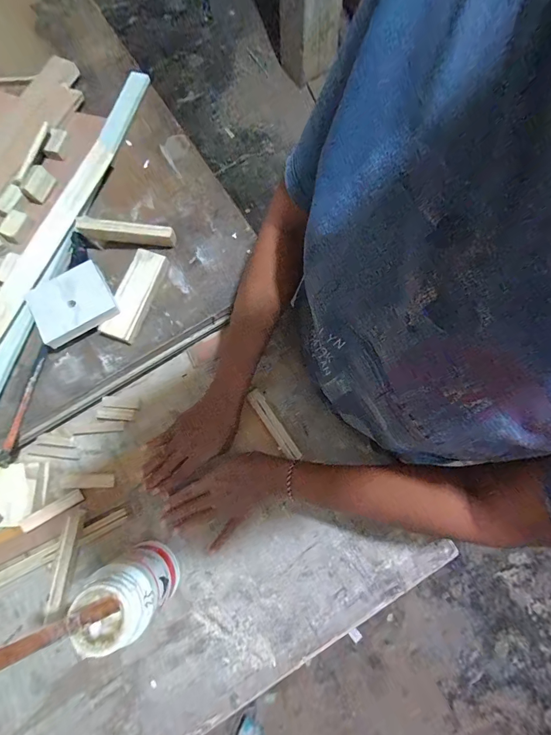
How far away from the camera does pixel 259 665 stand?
0.432 metres

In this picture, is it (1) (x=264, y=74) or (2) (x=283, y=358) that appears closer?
(2) (x=283, y=358)

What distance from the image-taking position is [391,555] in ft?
1.499

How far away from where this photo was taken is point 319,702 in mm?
1184

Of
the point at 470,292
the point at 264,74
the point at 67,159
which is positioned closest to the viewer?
the point at 470,292

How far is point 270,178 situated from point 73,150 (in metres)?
1.262

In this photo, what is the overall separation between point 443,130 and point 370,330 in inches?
5.35

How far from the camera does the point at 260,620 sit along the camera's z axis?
443mm

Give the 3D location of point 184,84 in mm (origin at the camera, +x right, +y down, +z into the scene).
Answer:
(-506, -1567, 1906)

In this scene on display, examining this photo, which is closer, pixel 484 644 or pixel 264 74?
pixel 484 644

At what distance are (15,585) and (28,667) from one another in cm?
10.0

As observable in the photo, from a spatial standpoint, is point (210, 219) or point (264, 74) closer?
point (210, 219)

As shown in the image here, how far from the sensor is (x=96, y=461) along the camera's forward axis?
1.647 feet

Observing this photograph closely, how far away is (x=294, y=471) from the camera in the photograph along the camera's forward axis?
389mm

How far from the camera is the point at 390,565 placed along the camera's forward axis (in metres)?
0.454

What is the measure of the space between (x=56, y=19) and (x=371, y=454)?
0.968 m

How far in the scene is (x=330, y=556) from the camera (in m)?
0.460

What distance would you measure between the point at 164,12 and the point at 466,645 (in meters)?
3.324

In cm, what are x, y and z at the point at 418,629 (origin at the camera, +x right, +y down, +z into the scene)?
(51.4, 93.9, 123.8)

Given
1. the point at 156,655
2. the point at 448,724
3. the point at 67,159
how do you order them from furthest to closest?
the point at 448,724 → the point at 67,159 → the point at 156,655

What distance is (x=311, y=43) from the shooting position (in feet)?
5.404

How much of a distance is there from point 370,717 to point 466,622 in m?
0.454

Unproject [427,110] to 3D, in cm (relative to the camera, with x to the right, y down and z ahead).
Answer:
(8.6, -14.5, 19.4)
